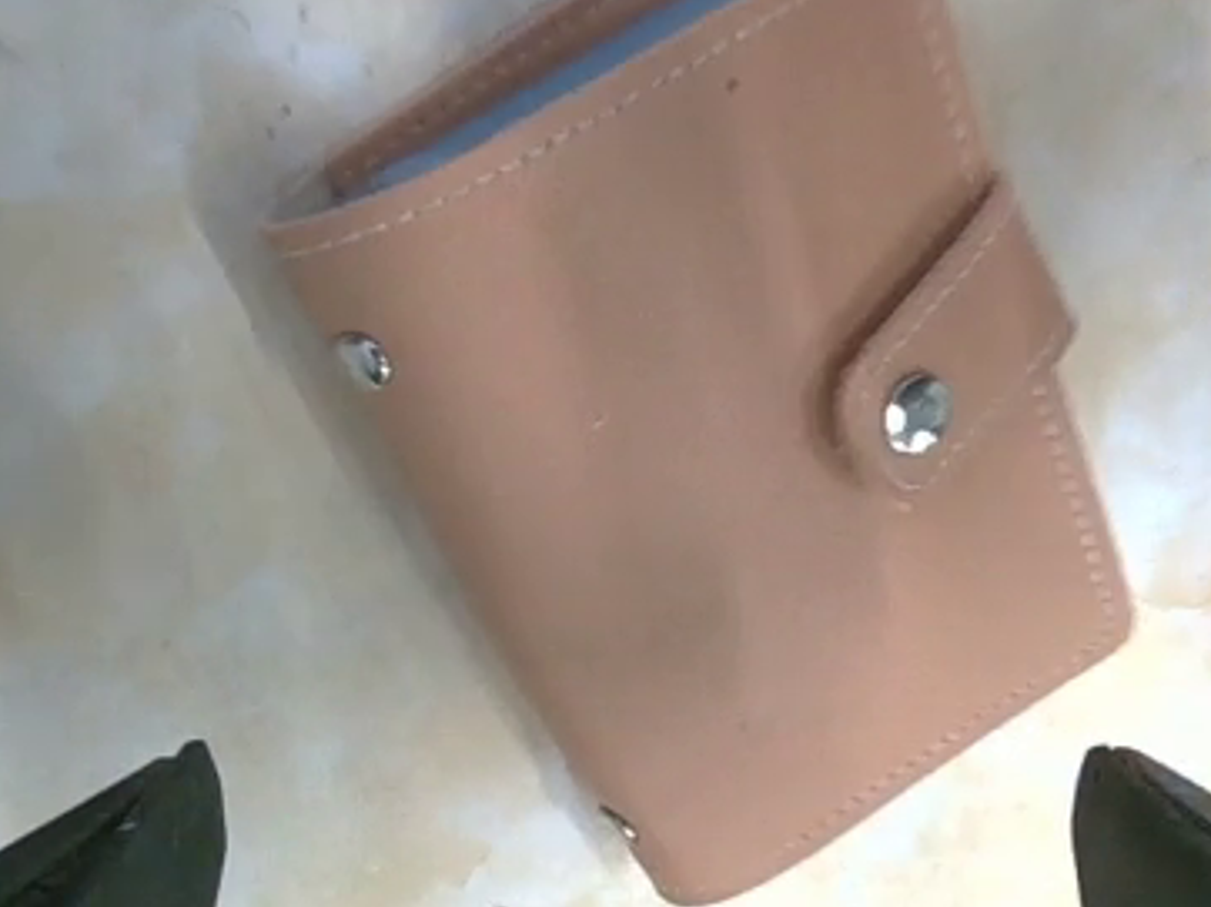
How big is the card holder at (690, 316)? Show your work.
Actual size ≈ 11.0 cm
Opposite edges: (547, 6), (961, 744)
Apparent size = √((961 − 547)² + (744 − 6)²) = 846 px
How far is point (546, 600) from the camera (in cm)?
17.0
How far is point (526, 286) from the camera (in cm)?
15.2
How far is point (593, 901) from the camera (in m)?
0.209
